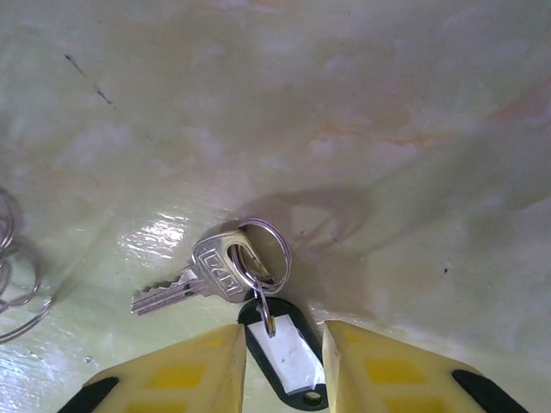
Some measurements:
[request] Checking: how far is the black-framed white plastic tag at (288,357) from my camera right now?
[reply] I'd say 4.2 inches.
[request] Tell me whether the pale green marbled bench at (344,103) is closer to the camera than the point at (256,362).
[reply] Yep.
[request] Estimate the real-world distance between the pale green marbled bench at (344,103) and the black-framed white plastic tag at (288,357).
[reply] ~3.1 inches
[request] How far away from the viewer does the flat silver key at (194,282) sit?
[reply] Depth: 4.4 inches.
